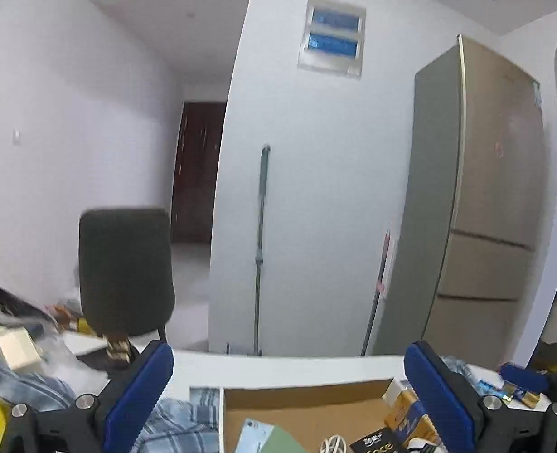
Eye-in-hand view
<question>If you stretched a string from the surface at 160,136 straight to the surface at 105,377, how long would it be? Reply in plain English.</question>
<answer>Straight-line distance, the surface at 160,136 to the surface at 105,377: 3.57 meters.</answer>
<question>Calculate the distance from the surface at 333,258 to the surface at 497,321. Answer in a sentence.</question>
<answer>The distance of the surface at 333,258 from the surface at 497,321 is about 0.89 meters.</answer>
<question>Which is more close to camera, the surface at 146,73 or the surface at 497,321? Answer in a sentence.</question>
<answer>Of the surface at 146,73 and the surface at 497,321, the shallower in depth is the surface at 497,321.</answer>
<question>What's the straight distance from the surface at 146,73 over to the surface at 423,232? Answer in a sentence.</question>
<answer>The surface at 146,73 and the surface at 423,232 are 3.08 meters apart.</answer>
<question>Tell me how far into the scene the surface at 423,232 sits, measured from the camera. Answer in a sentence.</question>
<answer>The z-distance from the camera to the surface at 423,232 is 1.11 meters.</answer>
